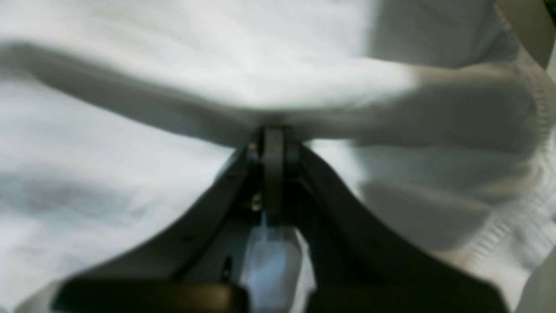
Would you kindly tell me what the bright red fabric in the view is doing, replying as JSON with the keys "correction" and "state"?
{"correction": "the fabric is white, not bright red", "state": "lying in loose folds and creases"}
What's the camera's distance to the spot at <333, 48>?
132 mm
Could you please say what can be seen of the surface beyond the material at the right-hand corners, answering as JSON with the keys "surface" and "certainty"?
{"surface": "a small area of dull brownish or olive-grey background", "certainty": "its material is unclear because so little of it shows"}
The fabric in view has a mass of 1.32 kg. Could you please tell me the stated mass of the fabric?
It is 1.32 kg.
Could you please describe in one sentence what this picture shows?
It is a close-up of rumpled white fabric with soft folds, with the dark gripper's fingers reaching in from the bottom and meeting near the middle.
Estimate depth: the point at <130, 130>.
118 mm
